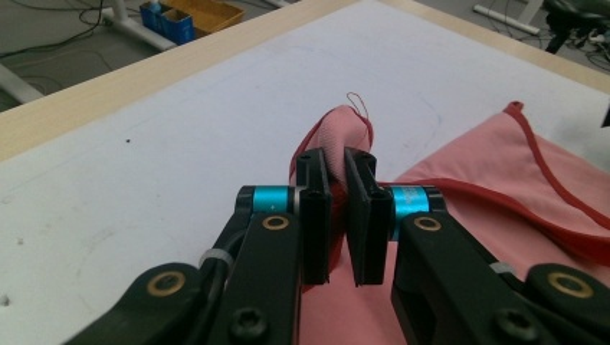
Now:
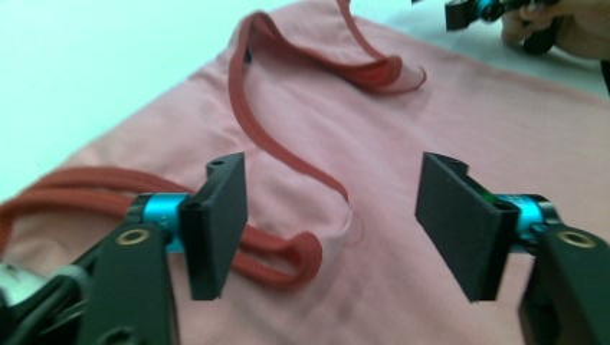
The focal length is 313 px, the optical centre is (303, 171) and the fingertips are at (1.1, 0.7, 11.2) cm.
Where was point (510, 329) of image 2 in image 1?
out of view
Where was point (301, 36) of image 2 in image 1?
[491, 174]
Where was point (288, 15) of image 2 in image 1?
[476, 148]
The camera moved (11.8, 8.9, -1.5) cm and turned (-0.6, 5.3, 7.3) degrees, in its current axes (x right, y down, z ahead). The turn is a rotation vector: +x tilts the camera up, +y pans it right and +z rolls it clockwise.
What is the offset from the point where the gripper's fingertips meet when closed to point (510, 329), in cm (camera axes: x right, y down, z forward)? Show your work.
In image 1: out of view, so can't triangulate
Estimated depth ≈ 13.0 cm
Right of the camera ≈ 8.7 cm
Down from the camera ≈ 6.7 cm
Offset = (right, down, depth) - fingertips = (8.7, 6.7, 13.0) - (1.1, 0.7, 11.2) = (7.6, 6.0, 1.8) cm
Between the fingers? no
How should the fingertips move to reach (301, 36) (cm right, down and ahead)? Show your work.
In image 1: (491, 174)
Lens distortion: small
With the camera's turn undone = (491, 174) rotated by (0.6, -5.3, -7.3) degrees = (452, 150)
Parallax in x = 452 - 301 = 151 px
Pixels from centre = 452 - 303 = 149 px
Depth = (focal length × move right - pixels from centre × move ahead) / parallax = (313 × 11.8 - 149 × (-1.5)) / 151 = (3693.4 - (-223.5)) / 151 = 3916.9 / 151 = 25.9 cm
Right of the camera = (x - centre x) × depth / focal length = (301 - 303) × 25.9 / 313 = -0.2 cm
Down from the camera = (y - centre y) × depth / focal length = (36 - 171) × 25.9 / 313 = -11.2 cm
Offset = (right, down, depth) - fingertips = (-0.2, -11.2, 25.9) - (1.1, 0.7, 11.2) = (-1.3, -11.9, 14.7) cm
Between the fingers? no
